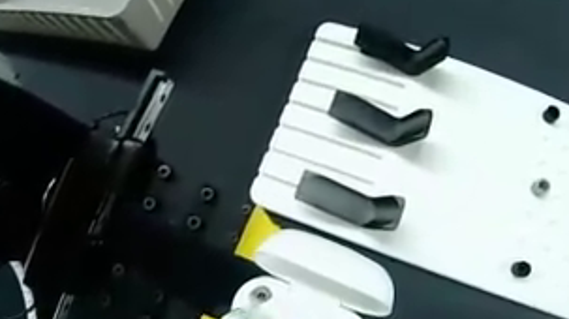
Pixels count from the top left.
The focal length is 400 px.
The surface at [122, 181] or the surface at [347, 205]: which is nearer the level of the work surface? The surface at [347, 205] is lower.
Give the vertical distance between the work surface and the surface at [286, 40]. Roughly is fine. It's 0 centimetres up.
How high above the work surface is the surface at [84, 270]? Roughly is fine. Its height is 14 centimetres.
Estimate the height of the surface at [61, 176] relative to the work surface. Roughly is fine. It's 15 centimetres up.
